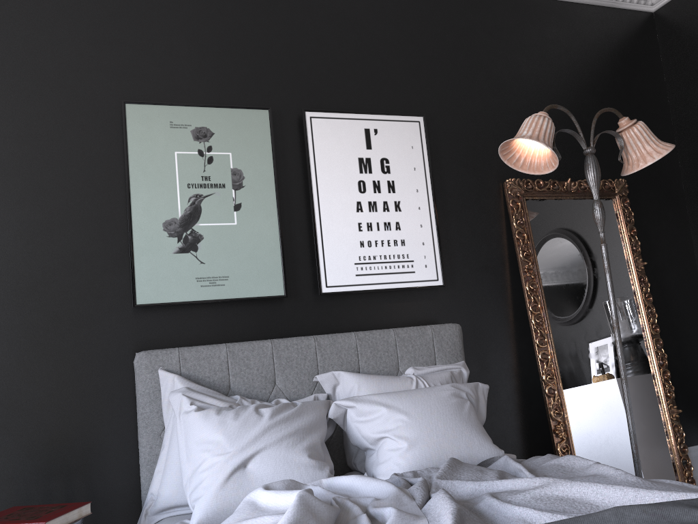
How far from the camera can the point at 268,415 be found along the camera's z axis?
2570 millimetres

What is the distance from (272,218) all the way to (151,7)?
4.38 ft

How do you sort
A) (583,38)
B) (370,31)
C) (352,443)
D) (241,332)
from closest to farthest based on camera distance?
(352,443) < (241,332) < (370,31) < (583,38)

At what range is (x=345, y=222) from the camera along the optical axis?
136 inches

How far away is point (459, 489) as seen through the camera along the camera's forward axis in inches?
80.6

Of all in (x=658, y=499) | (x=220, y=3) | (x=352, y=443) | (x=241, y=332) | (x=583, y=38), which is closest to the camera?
(x=658, y=499)

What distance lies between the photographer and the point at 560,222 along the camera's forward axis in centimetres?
397

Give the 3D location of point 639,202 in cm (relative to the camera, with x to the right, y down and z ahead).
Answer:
(206, -50, 429)

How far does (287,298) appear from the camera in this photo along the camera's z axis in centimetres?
332

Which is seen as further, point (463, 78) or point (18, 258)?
point (463, 78)

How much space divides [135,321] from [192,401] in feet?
2.03

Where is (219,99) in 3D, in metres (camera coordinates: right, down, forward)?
(-0.72, -0.97, 3.36)

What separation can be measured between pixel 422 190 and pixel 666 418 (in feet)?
6.99

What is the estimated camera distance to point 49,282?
2.94 metres

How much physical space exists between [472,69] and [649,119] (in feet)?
4.91

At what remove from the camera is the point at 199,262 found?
10.3ft

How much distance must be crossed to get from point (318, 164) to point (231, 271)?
80 cm

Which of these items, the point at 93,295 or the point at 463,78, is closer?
the point at 93,295

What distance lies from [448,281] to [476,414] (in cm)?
101

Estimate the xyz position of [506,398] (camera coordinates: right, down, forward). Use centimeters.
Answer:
(96, 76, 369)

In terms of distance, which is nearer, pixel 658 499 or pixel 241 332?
pixel 658 499

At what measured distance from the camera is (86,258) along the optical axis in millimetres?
3009

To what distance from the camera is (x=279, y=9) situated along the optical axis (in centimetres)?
357
